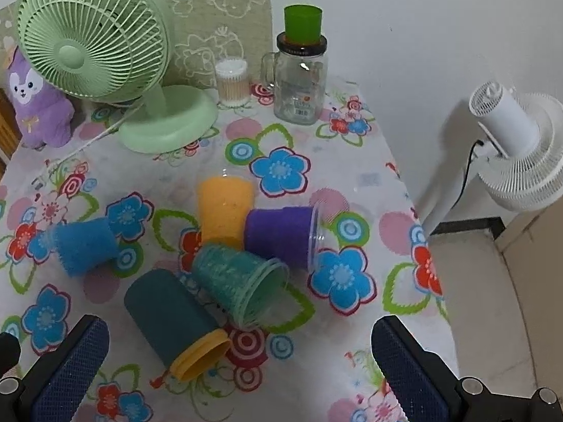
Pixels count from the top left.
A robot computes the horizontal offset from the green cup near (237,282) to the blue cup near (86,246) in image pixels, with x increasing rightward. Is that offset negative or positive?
Negative
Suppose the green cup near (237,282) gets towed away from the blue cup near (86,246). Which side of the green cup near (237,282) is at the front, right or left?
Right
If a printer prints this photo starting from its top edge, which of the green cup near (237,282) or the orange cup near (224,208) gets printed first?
The orange cup
